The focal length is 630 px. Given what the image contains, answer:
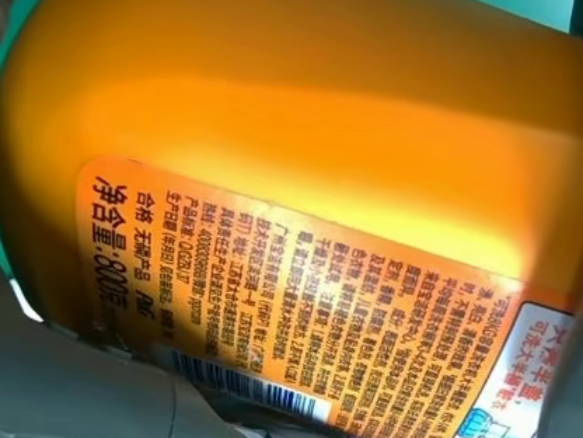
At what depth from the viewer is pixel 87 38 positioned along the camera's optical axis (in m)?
0.087

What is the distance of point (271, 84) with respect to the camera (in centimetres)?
8.2

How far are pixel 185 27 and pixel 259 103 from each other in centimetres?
1.4

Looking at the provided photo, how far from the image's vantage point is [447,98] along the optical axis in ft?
0.262

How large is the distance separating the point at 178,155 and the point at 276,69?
0.017m

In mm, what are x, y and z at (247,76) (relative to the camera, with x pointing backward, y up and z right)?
(-83, 18, -5)

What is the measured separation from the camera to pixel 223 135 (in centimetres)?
8.3

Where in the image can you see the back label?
(337,329)

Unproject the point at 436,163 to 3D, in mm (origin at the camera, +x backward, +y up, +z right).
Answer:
(-79, 7, 19)

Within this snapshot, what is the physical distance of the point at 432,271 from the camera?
0.265 ft

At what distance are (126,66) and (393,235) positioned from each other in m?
0.041

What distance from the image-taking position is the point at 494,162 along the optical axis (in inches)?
3.06

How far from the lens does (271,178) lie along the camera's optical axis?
3.23 inches

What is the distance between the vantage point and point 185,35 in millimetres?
84

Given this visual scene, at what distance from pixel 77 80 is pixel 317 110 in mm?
32
